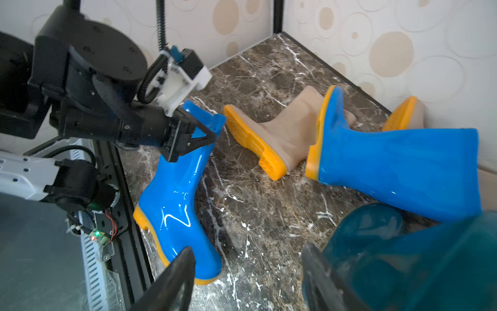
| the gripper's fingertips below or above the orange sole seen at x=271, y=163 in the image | Below |
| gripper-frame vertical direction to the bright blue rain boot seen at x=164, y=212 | Down |
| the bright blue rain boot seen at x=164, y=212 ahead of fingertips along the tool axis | 18.7 centimeters |
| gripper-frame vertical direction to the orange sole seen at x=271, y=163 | Down |
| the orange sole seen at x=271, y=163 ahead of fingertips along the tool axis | 28.2 centimeters |
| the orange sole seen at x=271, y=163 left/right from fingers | Right: 5.2 centimeters |
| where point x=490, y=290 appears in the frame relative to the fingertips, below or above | Below |
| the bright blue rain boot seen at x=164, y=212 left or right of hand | Left |
